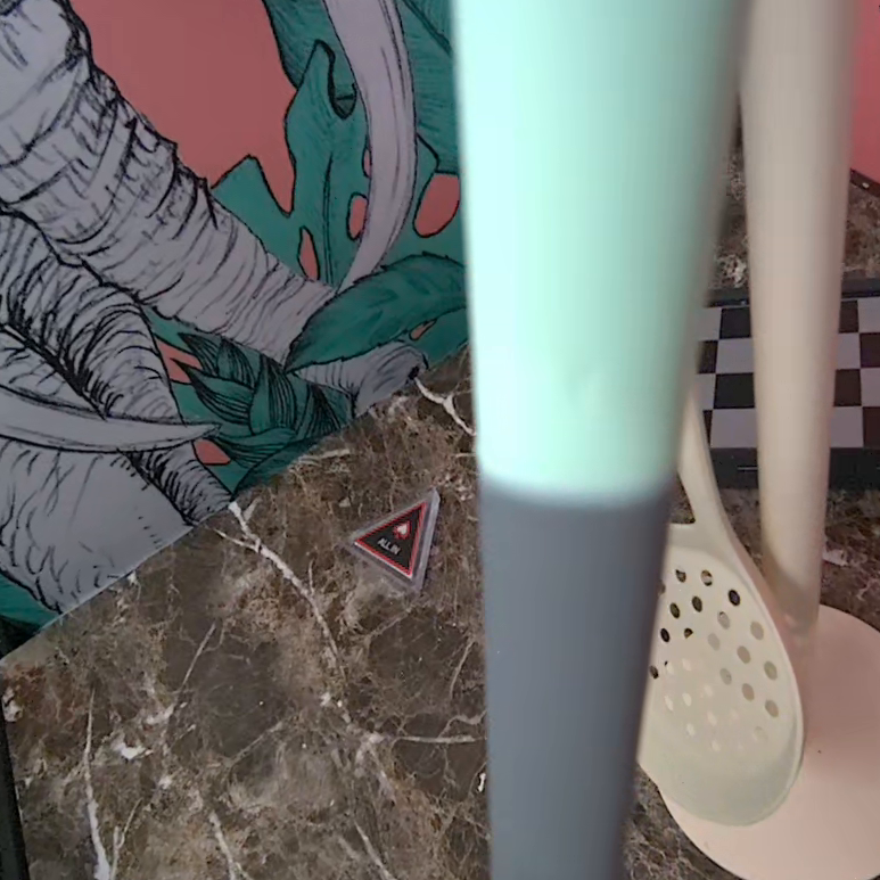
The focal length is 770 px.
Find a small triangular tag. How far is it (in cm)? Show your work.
Location: (393, 540)
Edges: (381, 569), (423, 496)
Size in pixels = √((423 - 381)² + (569 - 496)²) = 84 px
Real size ≈ 5.4 cm
Distance = focal length · real size / size in pixels = 770 · 5.4 / 84 = 49.5 cm
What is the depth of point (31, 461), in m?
0.519
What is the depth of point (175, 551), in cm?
55.1
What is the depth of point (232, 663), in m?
0.488
